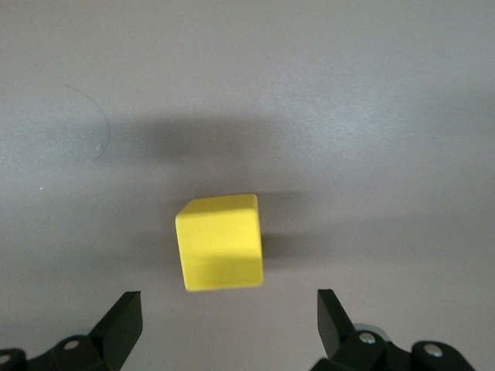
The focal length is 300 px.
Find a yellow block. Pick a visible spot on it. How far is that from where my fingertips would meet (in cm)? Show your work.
Where the fingertips would meet: pixel (229, 295), depth ≈ 16.4 cm
Yellow block: pixel (219, 236), depth ≈ 18.4 cm
Ahead = object depth − fingertip depth = 18.4 − 16.4 = 2.0 cm
Right of the fingertips ≈ -0.8 cm
Down from the fingertips ≈ -2.9 cm
Distance = √(ahead² + right² + down²) = √(2.0² + (-0.8)² + (-2.9)²) = 3.6 cm
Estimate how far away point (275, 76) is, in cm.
21.6
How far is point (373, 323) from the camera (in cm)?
24.4
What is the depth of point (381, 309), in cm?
24.2
